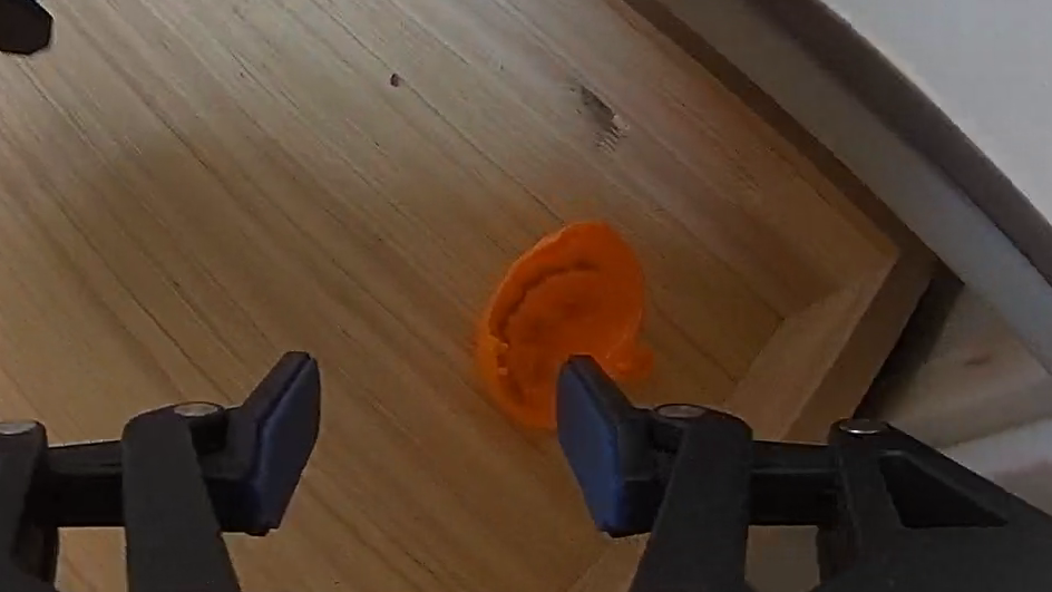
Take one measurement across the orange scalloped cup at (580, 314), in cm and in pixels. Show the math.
Physical span ≈ 5.9 cm
Endpoints: (479, 371), (643, 279)
Span in the image = √((643 - 479)² + (371 - 279)²) = 188 px
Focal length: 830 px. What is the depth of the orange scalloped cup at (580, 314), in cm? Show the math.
Depth = focal length · physical span / span in the image = 830 · 5.9 / 188 = 26.0 cm
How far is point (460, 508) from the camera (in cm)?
23.2
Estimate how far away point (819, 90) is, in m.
0.105
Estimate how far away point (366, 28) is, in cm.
29.3
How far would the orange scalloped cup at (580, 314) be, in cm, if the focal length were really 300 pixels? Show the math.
Depth = focal length · physical span / span in the image = 300 · 5.9 / 188 = 9.4 cm
